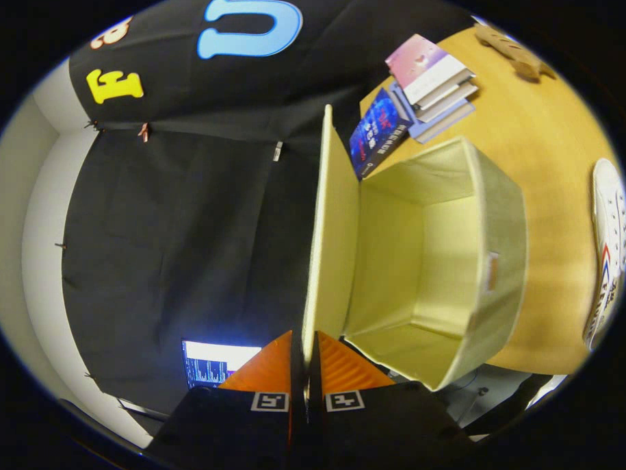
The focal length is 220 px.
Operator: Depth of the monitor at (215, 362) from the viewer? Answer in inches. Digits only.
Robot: 28.4
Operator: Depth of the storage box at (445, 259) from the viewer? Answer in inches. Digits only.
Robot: 12.9
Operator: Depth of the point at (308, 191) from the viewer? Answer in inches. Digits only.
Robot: 41.7
